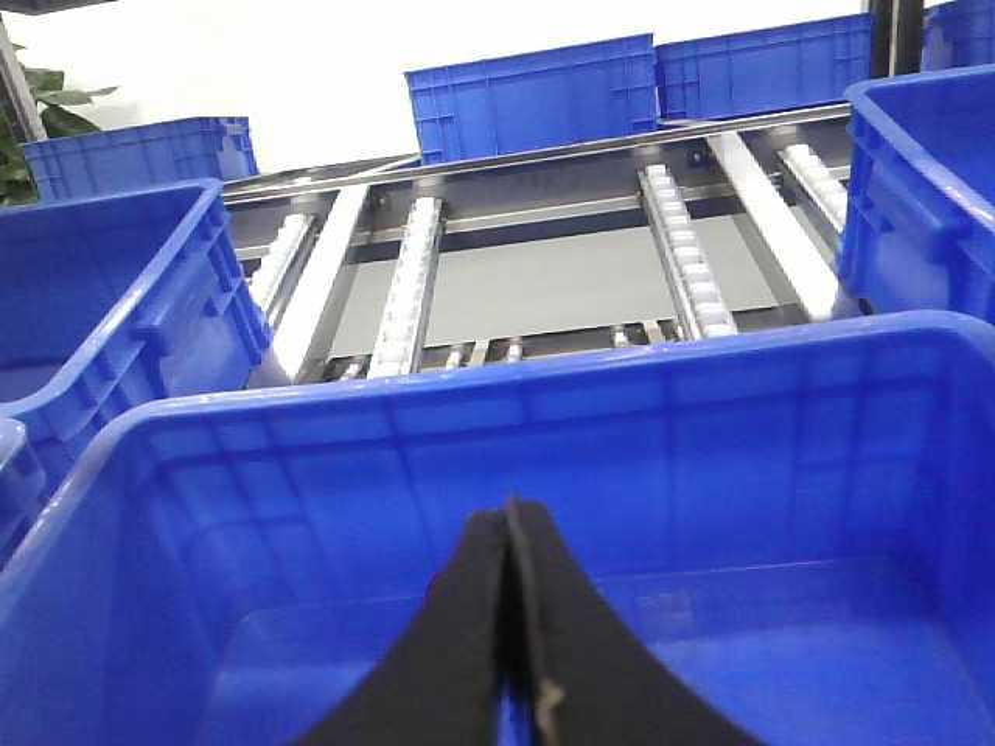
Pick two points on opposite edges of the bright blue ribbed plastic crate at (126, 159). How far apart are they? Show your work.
True span ~ 48.3 cm
Edge pixels: (33, 170), (250, 144)
Apparent span = sqrt((250 - 33)**2 + (170 - 144)**2) = 219 px
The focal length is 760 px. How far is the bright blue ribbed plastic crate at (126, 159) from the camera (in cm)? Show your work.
Distance from the camera = focal length * true span / apparent span = 760 * 48.3 / 219 = 167.6 cm
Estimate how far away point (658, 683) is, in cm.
7.0
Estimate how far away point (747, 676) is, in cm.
40.1
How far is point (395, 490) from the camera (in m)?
0.42
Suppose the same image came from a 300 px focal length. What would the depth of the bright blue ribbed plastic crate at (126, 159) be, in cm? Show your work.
Distance from the camera = focal length * true span / apparent span = 300 * 48.3 / 219 = 66.2 cm
